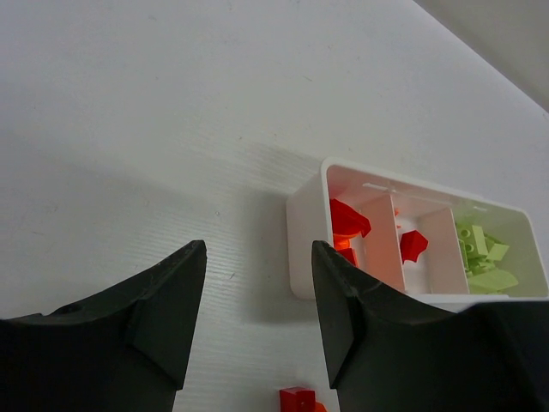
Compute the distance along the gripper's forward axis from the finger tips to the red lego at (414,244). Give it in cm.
9.0 cm
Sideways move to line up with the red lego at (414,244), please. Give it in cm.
13.5 cm right
